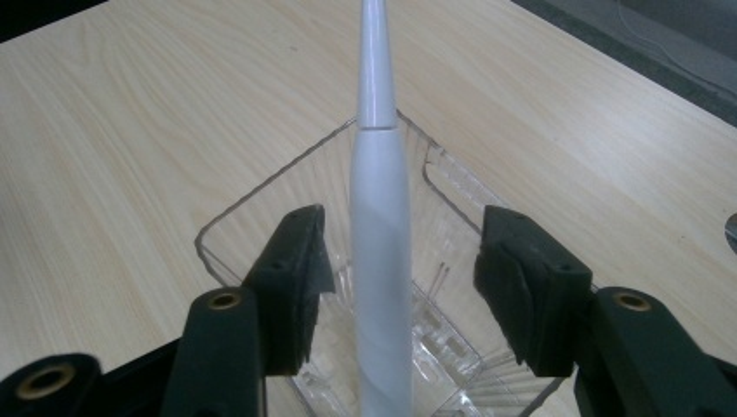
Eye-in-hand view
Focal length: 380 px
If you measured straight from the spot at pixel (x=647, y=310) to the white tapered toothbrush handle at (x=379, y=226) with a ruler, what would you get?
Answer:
0.054m
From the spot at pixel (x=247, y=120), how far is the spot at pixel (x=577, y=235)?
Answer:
0.256m
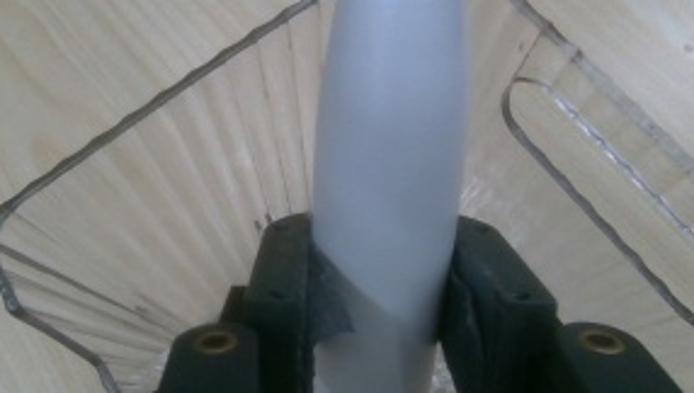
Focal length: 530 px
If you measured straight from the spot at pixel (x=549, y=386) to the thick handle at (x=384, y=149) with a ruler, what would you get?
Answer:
0.041m
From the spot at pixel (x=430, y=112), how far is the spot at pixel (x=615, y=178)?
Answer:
0.156m
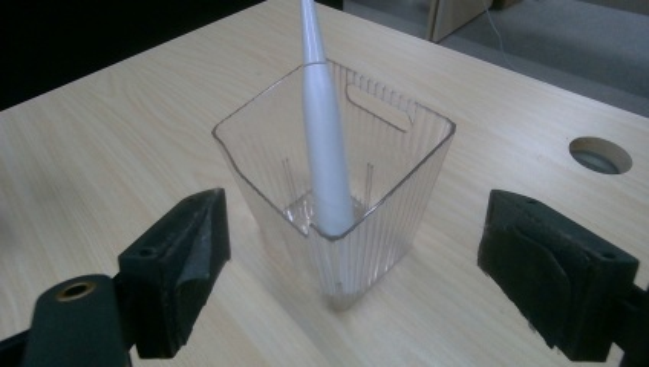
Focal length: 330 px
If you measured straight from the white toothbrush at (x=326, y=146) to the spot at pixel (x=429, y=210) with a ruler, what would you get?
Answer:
0.120m
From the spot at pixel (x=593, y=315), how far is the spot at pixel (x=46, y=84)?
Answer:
0.667m
